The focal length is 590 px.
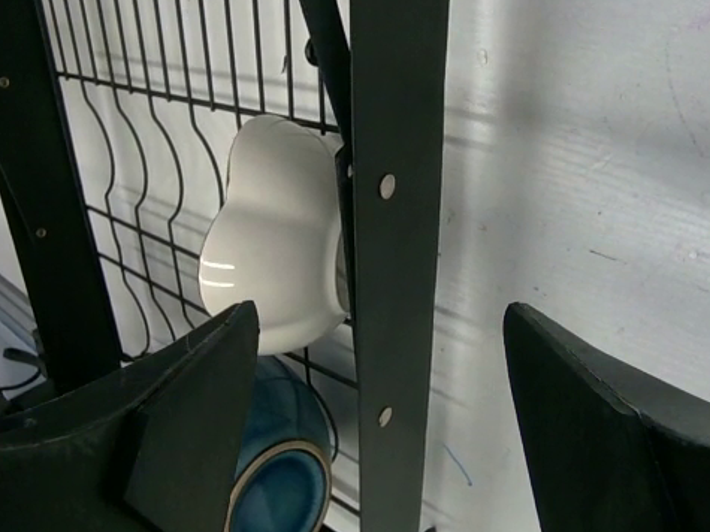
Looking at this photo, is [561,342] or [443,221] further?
[443,221]

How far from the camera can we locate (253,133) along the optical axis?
0.205 m

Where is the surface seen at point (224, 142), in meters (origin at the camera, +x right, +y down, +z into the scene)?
(-0.069, -0.066, 0.316)

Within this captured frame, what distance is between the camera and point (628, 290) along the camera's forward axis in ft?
0.685

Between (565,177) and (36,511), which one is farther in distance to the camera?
(565,177)

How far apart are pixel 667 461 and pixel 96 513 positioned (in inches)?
2.52

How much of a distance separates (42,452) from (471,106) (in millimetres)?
196

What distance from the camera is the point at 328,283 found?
21.2 centimetres

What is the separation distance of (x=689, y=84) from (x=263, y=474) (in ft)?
0.715

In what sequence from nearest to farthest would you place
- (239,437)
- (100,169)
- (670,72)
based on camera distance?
(239,437)
(670,72)
(100,169)

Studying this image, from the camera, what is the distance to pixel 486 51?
0.686ft

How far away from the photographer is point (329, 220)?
204 millimetres

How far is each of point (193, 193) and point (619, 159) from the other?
0.251m

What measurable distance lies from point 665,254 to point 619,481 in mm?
143

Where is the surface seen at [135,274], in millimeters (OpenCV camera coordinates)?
(-148, 5, 406)

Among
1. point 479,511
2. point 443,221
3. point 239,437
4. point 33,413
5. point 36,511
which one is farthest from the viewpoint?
point 479,511

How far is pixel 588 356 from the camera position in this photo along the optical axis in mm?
102

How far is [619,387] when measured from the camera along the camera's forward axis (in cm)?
8.8

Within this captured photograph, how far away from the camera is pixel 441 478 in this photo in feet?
1.038

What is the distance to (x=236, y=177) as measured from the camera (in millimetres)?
202

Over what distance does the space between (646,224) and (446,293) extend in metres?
0.095

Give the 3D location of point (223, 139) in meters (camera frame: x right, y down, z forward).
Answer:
(-0.070, -0.068, 0.316)

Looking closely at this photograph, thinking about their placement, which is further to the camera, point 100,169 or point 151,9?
point 100,169
